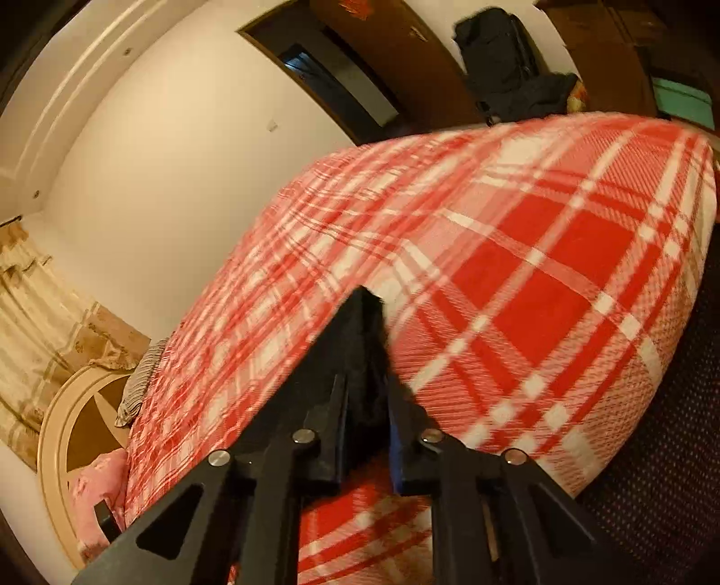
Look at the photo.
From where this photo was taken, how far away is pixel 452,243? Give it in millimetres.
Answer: 162
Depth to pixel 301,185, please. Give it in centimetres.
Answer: 107.3
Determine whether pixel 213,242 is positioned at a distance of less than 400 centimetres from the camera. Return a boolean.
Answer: true
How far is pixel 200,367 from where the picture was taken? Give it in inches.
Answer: 24.9
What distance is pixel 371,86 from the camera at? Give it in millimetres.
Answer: 3146
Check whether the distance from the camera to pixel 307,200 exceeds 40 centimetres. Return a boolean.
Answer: true
